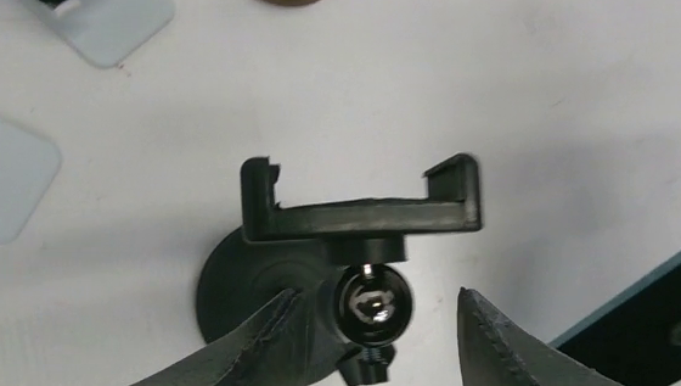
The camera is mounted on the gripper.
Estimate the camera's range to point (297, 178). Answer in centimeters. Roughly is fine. About 37cm from the camera.
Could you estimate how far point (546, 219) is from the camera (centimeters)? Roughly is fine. Around 41cm.
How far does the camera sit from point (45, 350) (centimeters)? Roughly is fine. Maybe 31cm.
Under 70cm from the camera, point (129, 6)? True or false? True
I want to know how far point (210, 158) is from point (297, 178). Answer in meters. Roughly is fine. approx 0.06m
